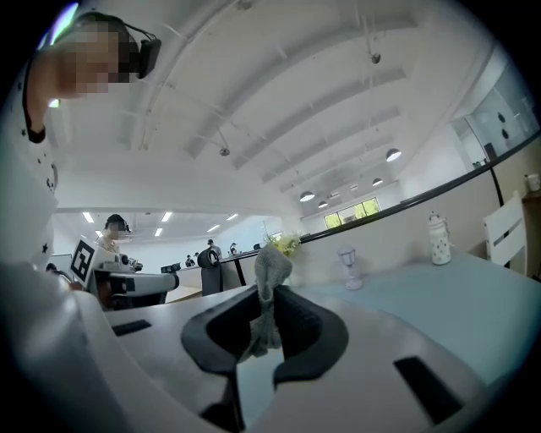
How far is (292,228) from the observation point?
5717mm

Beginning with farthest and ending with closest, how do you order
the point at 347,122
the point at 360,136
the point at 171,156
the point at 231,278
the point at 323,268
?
the point at 360,136, the point at 347,122, the point at 171,156, the point at 231,278, the point at 323,268

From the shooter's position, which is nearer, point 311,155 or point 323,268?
point 323,268

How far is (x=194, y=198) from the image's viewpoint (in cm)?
271.1

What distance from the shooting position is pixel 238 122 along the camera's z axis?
230.9cm

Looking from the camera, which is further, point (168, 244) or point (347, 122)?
point (168, 244)

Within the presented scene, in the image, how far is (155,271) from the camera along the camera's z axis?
157.67 inches

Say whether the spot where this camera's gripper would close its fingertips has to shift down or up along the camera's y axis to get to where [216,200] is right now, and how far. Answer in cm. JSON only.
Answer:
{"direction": "up", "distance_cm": 54.2}

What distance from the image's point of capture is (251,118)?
2.333m

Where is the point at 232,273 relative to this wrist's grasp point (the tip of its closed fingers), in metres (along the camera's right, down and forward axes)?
(-0.312, 0.400, 0.891)

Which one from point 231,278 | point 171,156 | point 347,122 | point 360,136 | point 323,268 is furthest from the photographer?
point 360,136

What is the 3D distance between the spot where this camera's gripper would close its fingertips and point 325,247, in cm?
58.9

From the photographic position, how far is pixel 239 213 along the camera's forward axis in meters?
3.845

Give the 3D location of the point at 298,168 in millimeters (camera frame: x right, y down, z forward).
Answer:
(1081, -1916, 4556)

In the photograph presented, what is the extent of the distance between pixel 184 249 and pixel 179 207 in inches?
153.26

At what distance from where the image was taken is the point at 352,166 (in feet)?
15.581

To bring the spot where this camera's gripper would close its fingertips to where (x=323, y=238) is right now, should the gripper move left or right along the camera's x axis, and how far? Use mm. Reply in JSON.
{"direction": "right", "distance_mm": 279}

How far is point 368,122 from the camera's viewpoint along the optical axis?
105.80 inches

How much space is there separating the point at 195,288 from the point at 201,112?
2853 mm

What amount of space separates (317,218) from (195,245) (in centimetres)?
609.4

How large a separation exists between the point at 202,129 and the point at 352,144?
4.588 meters

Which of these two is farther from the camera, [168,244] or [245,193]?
[168,244]

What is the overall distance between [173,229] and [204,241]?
1.666m

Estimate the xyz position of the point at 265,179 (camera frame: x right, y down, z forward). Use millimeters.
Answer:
(-195, -1504, 4688)

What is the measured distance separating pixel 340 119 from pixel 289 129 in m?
1.573

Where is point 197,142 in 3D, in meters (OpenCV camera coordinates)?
(-1.617, -1.714, 2.359)

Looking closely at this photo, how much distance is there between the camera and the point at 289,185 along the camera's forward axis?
536.3 cm
